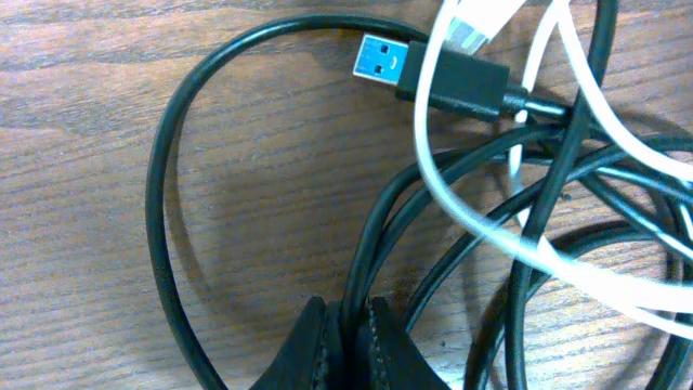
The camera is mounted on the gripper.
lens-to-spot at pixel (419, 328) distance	106mm
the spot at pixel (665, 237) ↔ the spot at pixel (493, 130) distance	58mm
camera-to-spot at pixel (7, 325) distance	106mm
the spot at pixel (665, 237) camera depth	101mm
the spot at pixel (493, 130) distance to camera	109mm
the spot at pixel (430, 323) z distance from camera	106mm
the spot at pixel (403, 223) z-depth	102mm
